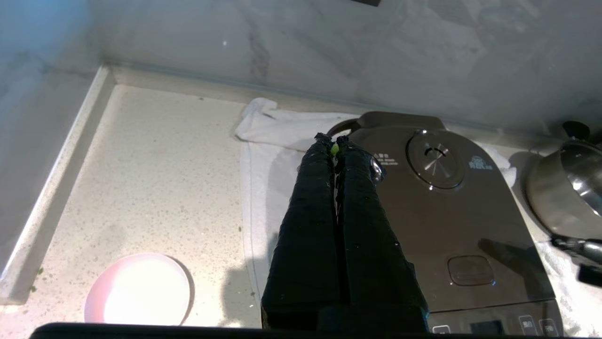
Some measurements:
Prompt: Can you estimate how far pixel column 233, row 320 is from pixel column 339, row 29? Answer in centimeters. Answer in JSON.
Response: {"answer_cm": 52.1}

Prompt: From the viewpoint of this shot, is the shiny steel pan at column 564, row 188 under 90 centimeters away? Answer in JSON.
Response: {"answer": true}

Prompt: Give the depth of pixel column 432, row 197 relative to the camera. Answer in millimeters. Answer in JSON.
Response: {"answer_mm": 392}

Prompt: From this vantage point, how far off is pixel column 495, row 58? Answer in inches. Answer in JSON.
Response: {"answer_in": 24.7}

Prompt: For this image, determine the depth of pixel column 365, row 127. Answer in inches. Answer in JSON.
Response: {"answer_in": 17.5}

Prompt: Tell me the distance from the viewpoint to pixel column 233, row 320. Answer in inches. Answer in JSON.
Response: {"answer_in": 17.5}

